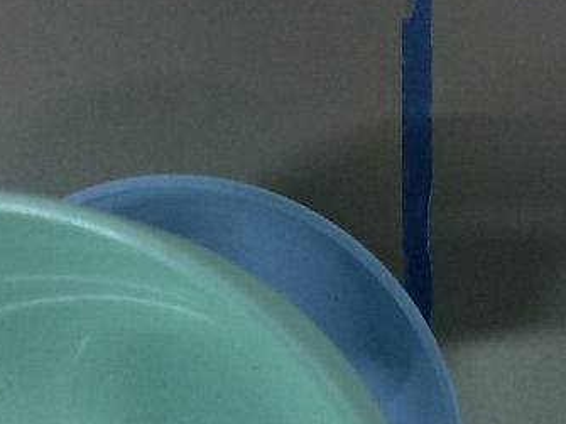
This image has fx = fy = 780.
Point to a blue bowl, then give the depth in centimetres. <320, 294>, 25.6 centimeters
Distance of the surface at <352, 342> from the lens? [centimetres] Leave out the unit. 25.7
How far into the scene is the surface at <558, 203>, counting from the camera? [centimetres] Leave out the unit. 25.3
